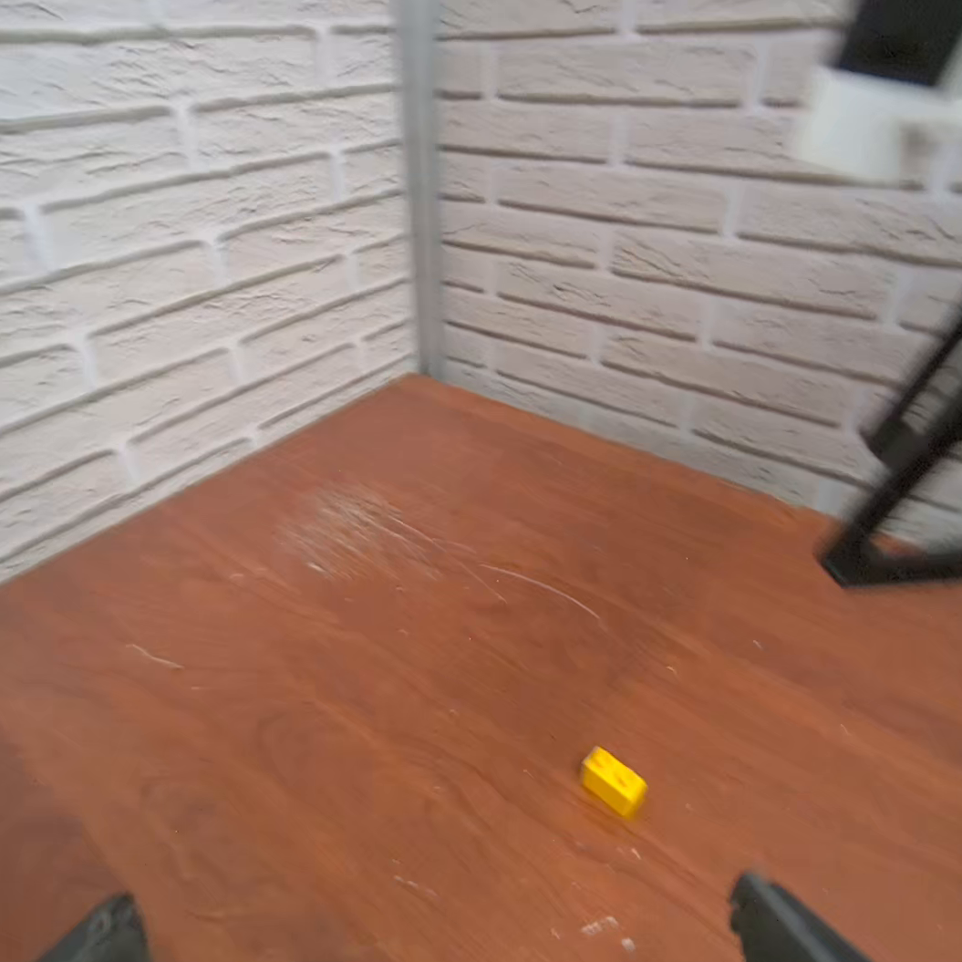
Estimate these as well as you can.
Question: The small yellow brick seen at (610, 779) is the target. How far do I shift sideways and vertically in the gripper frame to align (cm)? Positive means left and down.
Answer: (-9.1, 16.9)

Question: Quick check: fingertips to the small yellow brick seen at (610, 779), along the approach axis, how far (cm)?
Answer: 19.3

